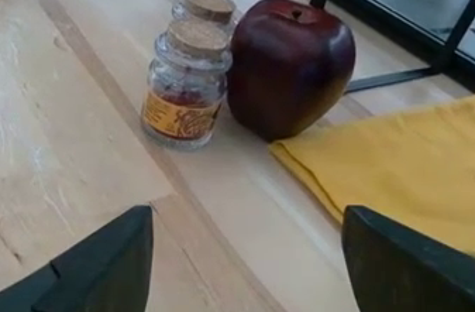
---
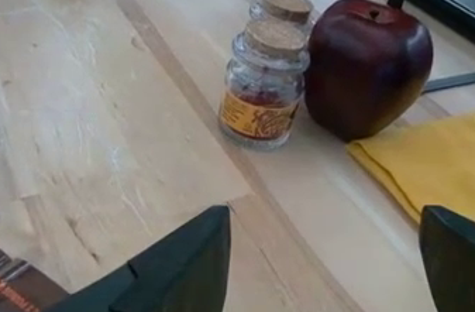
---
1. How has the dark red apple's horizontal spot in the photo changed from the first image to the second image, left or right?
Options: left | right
right
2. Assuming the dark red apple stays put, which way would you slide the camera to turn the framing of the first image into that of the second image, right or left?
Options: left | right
left
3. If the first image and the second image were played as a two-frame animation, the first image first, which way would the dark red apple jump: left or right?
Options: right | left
right
